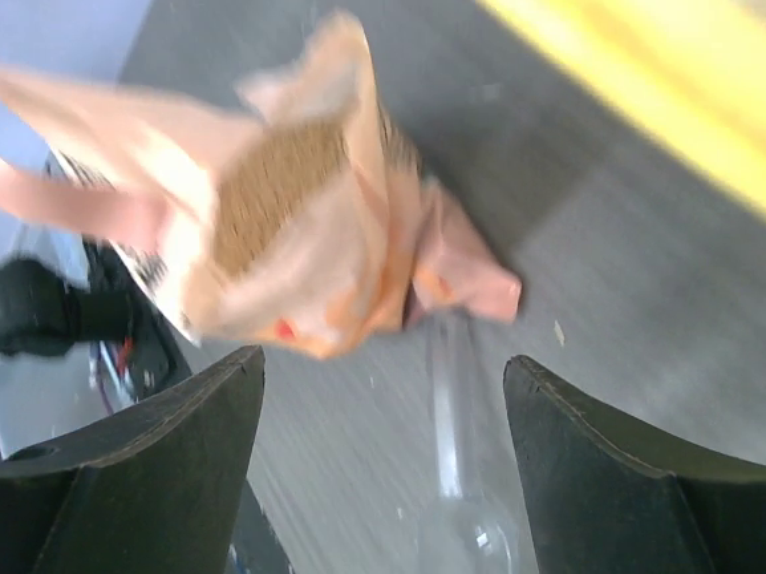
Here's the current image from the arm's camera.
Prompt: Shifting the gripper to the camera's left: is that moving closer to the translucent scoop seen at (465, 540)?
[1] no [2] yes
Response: [1] no

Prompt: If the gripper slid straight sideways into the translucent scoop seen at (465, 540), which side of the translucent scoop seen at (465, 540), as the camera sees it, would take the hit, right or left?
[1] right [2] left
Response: [2] left

